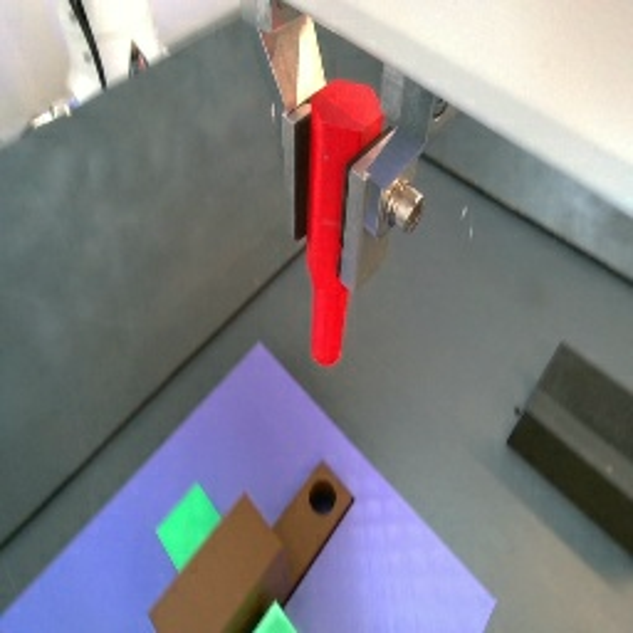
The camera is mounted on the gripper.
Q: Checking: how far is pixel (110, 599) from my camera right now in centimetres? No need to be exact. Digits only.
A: 25
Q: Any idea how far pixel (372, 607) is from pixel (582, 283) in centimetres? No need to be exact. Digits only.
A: 38
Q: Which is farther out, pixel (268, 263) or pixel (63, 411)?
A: pixel (268, 263)
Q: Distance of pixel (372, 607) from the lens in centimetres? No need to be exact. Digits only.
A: 25
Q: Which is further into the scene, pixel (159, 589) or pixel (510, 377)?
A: pixel (510, 377)
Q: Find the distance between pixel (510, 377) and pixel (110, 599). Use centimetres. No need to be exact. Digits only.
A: 37
